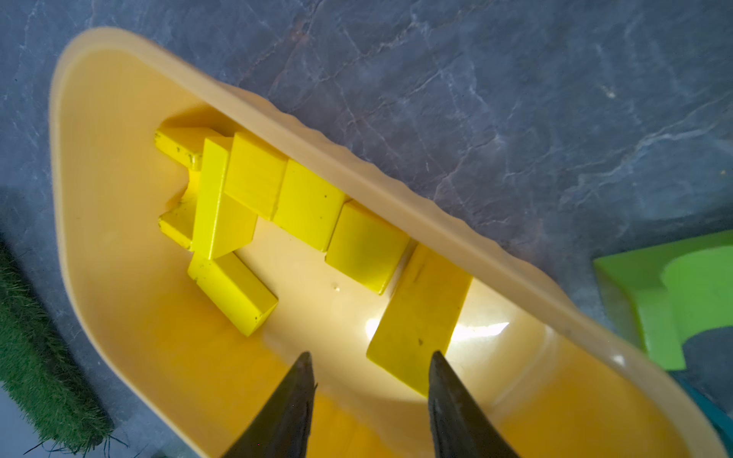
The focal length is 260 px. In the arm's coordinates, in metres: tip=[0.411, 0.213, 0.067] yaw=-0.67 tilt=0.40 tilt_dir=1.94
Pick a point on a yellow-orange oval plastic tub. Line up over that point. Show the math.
Yellow-orange oval plastic tub: at (571, 393)
Where the gripper would land: (381, 342)
Offset right in the image ≈ 0.078 m
Offset up in the image ≈ -0.021 m
Image right, in the arm's axes = (cos(yaw), sin(yaw)) = (cos(-0.67), sin(-0.67)) = (0.784, -0.621)
Image up, in the arm's axes = (-sin(yaw), cos(yaw)) = (0.621, 0.784)
Move = offset right × image right + offset up × image up = 0.078 × (0.784, -0.621) + (-0.021) × (0.621, 0.784) = (0.048, -0.065) m
Goal = tip + move = (0.411, 0.213) + (0.048, -0.065) = (0.459, 0.148) m
Length of the move = √(0.048² + (-0.065)²) = 0.081 m
Lined up already (within 0.02 m)? 0.081 ≥ 0.02, so no
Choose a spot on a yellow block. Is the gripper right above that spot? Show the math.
Yellow block: at (418, 321)
Where the gripper would land: (381, 342)
Offset right in the image ≈ 0.014 m
Offset up in the image ≈ 0.007 m
Image right, in the arm's axes = (cos(yaw), sin(yaw)) = (cos(-0.67), sin(-0.67)) = (0.784, -0.621)
Image up, in the arm's axes = (-sin(yaw), cos(yaw)) = (0.621, 0.784)
Move = offset right × image right + offset up × image up = 0.014 × (0.784, -0.621) + 0.007 × (0.621, 0.784) = (0.015, -0.003) m
Goal = tip + move = (0.411, 0.213) + (0.015, -0.003) = (0.426, 0.210) m
Length of the move = √(0.015² + (-0.003)²) = 0.015 m
Lined up (within 0.02 m)? 0.015 < 0.02, so yes
